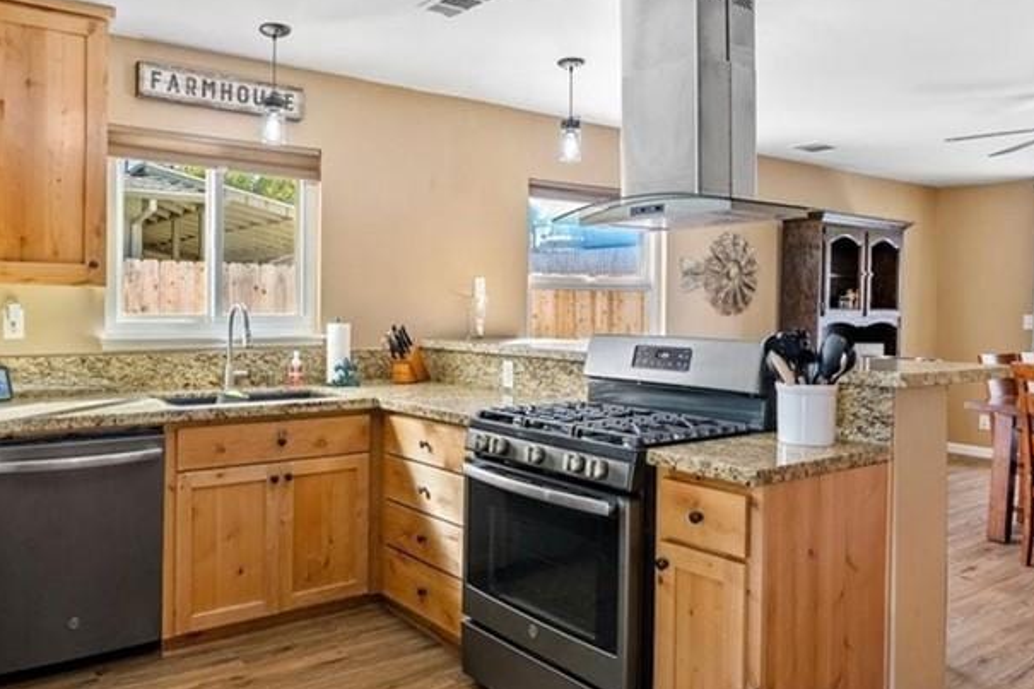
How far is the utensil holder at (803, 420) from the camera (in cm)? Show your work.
Opposite edges: (807, 384), (807, 448)
Physical span ≈ 17.5 cm
Apparent span = 448 - 384 = 64 px
Focal length ≈ 830 px
Distance = focal length × physical span / apparent span = 830 × 17.5 / 64 = 227.0 cm
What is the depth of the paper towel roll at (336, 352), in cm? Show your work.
Opposite edges: (337, 320), (338, 383)
Physical span ≈ 29.6 cm
Apparent span = √((338 - 337)² + (383 - 320)²) = 63 px
Distance = focal length × physical span / apparent span = 830 × 29.6 / 63 = 390.0 cm
